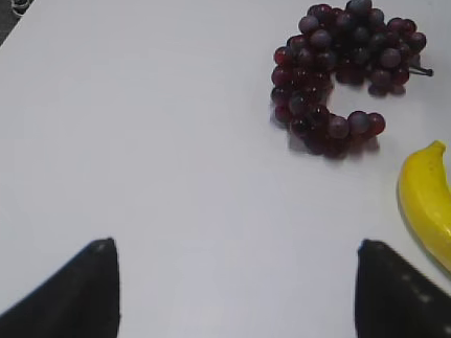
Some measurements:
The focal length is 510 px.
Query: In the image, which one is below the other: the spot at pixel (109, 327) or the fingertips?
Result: The spot at pixel (109, 327).
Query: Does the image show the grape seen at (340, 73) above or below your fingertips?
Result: Above.
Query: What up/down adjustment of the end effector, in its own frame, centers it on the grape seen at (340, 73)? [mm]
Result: Down: 43 mm.
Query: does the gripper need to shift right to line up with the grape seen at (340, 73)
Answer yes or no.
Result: Yes
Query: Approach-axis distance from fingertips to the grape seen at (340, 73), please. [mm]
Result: Approx. 403 mm.
